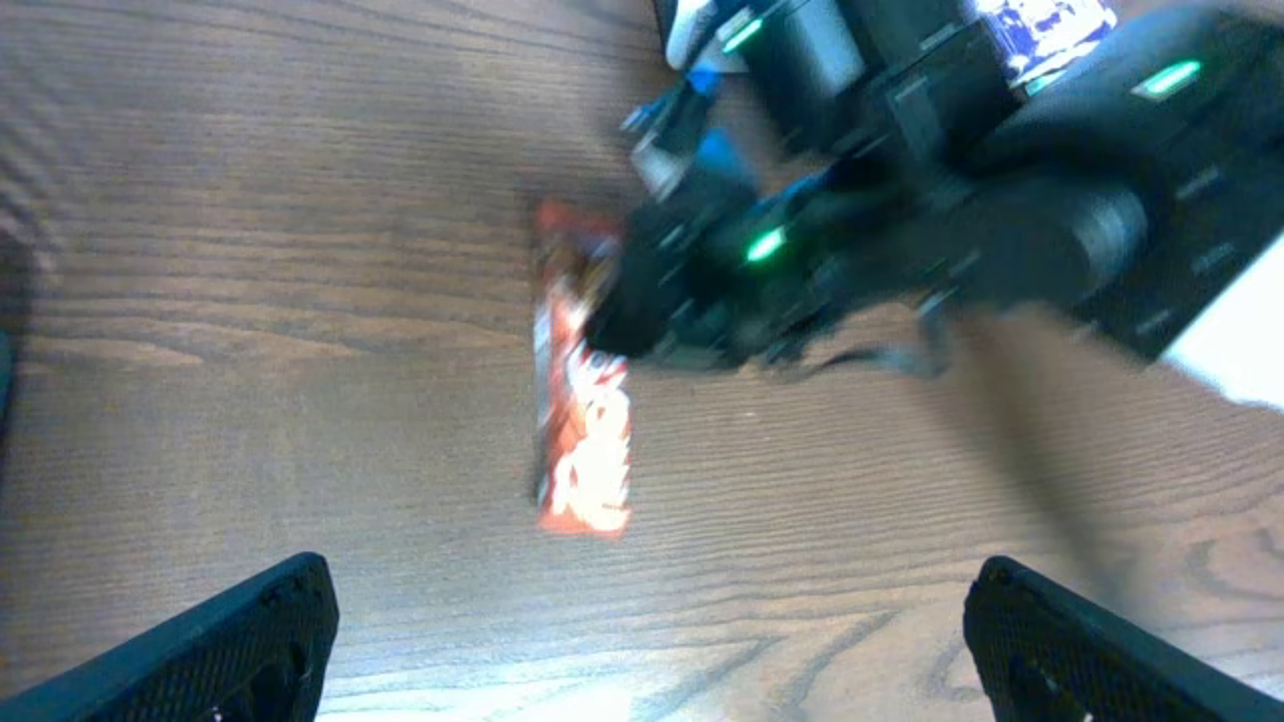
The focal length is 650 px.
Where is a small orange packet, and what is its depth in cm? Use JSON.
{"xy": [582, 400], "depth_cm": 36.7}
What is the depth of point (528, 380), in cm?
36.6
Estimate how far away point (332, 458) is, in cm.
32.9
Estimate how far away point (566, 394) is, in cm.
36.6
